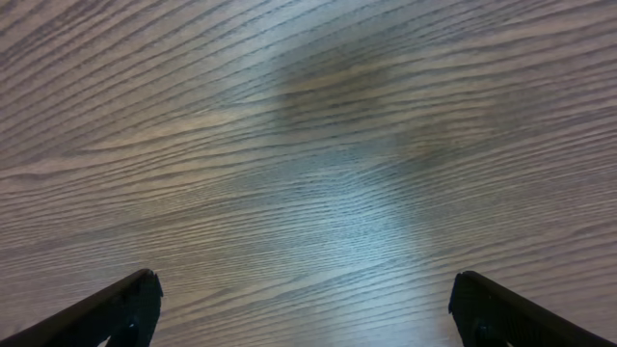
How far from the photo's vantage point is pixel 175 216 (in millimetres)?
270

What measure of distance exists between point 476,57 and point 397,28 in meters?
0.06

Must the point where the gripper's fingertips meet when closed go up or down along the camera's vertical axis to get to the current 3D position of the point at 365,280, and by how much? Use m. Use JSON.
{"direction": "down", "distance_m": 0.062}

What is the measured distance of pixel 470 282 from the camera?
0.280ft

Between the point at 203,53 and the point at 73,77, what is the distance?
0.337 ft

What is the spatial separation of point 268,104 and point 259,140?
1.10 inches

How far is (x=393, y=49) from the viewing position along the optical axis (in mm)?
202

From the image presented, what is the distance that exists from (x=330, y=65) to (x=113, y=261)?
0.886 ft

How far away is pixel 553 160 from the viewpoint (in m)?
0.22

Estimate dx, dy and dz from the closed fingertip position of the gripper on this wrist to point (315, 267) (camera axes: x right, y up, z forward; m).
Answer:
(0.009, -0.050, 0.185)

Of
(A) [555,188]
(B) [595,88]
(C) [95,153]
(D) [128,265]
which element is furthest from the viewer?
(D) [128,265]

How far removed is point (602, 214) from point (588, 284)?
0.07 meters

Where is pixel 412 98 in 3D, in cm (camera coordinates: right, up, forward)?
(7.3, 5.0, 21.4)

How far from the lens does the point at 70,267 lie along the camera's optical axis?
30.5 cm

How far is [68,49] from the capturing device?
22.0 cm

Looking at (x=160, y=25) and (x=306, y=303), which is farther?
(x=306, y=303)

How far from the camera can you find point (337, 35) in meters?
0.20

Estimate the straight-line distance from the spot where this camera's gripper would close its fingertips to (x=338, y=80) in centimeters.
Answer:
15.5

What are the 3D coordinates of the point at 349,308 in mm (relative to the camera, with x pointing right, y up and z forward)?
(42, -130, 296)

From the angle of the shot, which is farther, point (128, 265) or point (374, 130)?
point (128, 265)

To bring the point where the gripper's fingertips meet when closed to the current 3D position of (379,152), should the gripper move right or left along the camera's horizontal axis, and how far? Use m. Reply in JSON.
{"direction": "right", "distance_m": 0.055}

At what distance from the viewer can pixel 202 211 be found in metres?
0.27

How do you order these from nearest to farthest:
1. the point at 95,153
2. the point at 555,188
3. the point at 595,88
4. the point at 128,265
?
the point at 595,88
the point at 555,188
the point at 95,153
the point at 128,265

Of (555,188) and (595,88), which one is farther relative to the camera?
(555,188)

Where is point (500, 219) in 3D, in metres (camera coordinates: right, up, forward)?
(0.154, -0.037, 0.244)

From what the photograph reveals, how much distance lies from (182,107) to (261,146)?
0.212 feet

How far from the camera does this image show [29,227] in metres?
0.29
